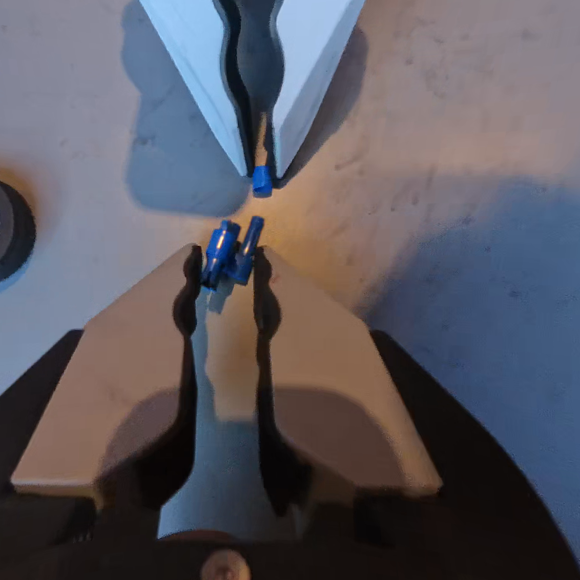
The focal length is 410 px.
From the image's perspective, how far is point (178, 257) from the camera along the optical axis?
0.118 metres

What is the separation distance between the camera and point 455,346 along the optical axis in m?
0.160

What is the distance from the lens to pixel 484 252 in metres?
0.163

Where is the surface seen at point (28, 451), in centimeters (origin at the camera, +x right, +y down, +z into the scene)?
(-4.4, 2.7, 6.2)

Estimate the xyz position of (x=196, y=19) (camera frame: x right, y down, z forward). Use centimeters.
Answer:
(-2.8, -7.7, 11.4)

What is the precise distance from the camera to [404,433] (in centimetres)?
7.5

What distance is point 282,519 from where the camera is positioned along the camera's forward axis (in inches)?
5.86

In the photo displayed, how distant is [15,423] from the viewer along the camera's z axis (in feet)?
0.217

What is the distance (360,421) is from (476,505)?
2.0 cm

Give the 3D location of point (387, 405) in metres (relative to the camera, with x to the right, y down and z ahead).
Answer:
(0.017, 0.022, 0.080)

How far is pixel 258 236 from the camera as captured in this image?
5.76 inches

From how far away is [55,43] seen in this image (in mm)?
152

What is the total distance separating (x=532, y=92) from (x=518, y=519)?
0.158 metres

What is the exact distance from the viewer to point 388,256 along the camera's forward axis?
0.524 ft
